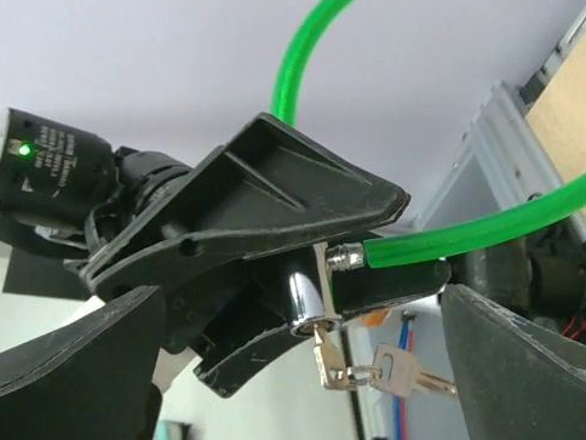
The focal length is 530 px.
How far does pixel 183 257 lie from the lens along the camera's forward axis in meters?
0.20

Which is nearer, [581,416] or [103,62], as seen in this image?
[581,416]

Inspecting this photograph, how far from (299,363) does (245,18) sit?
8.699 feet

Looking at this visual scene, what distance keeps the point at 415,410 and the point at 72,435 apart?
768 millimetres

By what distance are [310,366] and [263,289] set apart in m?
2.90

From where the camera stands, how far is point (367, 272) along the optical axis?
0.693ft

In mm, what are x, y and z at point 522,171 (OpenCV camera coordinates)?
(275, -58, 620)

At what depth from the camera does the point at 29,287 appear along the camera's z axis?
117.3 cm

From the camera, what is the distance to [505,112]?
66.3cm

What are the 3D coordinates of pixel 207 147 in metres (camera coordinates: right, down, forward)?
(-0.117, -0.099, 0.720)

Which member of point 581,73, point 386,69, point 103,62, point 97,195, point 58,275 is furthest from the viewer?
point 58,275

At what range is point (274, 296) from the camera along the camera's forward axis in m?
0.25

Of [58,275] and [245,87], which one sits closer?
[245,87]

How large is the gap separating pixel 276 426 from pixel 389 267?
9.036 feet

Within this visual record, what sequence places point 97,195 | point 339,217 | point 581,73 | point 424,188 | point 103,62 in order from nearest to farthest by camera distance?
point 339,217, point 97,195, point 581,73, point 103,62, point 424,188

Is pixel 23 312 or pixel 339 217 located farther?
pixel 23 312

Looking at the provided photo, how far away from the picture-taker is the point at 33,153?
0.845ft

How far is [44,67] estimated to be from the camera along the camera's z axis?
2.009 ft

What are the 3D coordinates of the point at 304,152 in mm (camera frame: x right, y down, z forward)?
(5, -27, 210)

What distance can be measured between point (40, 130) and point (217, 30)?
374 millimetres

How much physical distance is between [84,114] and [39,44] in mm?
101

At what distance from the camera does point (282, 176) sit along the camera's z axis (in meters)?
0.21

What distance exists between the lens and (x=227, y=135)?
2.315 feet
